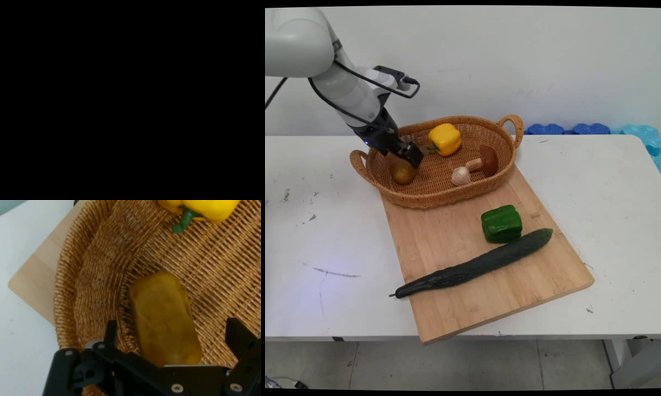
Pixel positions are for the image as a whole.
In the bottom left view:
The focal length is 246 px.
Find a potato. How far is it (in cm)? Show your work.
Location: (165, 318)
Edges: (136, 328), (191, 314)
Span in the image = √((191 − 136)² + (328 − 314)²) = 57 px
True span ≈ 4.9 cm
Depth = focal length × true span / span in the image = 246 × 4.9 / 57 = 21.1 cm
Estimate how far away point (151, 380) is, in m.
0.099
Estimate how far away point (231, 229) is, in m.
0.259
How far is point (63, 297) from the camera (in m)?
0.189
